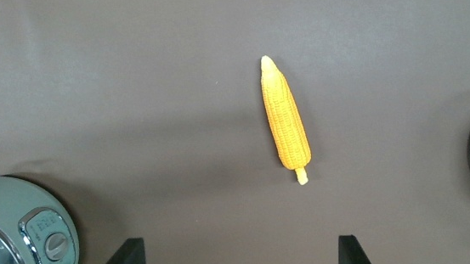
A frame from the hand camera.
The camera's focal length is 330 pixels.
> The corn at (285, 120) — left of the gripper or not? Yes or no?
no
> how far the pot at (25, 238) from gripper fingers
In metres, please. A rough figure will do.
The pot at (25, 238) sits 0.45 m from the gripper's fingertips.
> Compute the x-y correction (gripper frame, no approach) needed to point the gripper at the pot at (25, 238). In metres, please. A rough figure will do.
The alignment correction needed for the pot at (25, 238) in the end effector's frame is 0.32 m to the left and 0.14 m down.
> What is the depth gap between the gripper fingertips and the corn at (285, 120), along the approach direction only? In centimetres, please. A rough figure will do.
Looking down the gripper's axis, the fingertips are behind the corn at (285, 120) by 34 cm.
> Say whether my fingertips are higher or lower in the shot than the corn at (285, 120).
In the shot, the fingertips appear lower than the corn at (285, 120).
